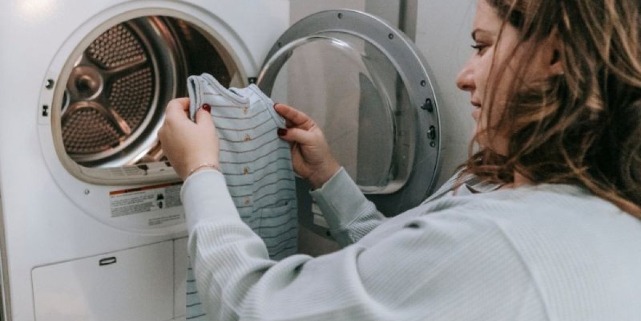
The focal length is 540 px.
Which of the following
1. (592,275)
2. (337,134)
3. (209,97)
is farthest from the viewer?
(337,134)

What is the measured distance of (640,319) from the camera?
52 centimetres

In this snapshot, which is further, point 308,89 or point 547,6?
point 308,89

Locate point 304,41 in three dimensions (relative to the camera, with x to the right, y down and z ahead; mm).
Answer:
(-32, -240, 1088)

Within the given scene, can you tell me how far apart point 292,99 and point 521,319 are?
2.73 ft

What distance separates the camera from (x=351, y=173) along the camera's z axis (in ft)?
3.91

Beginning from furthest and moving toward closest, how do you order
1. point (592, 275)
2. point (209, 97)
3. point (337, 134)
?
point (337, 134), point (209, 97), point (592, 275)

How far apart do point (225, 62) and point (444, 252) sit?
2.76 ft

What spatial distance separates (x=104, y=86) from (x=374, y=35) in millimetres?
625

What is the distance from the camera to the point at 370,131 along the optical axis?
3.73ft

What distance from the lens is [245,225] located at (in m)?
0.72

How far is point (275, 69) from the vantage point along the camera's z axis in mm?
1152

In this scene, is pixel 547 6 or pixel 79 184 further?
pixel 79 184

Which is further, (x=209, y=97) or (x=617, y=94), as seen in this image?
(x=209, y=97)

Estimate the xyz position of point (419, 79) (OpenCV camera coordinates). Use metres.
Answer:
(0.19, -0.15, 1.02)

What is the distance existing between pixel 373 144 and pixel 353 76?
149 millimetres

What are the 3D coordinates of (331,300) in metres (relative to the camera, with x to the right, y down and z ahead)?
(0.01, 0.14, 0.55)

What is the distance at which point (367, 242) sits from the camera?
72 cm

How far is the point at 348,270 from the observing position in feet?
1.87

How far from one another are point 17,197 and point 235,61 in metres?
0.50

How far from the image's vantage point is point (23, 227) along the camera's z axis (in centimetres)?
94

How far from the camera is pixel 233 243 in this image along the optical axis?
2.22 feet
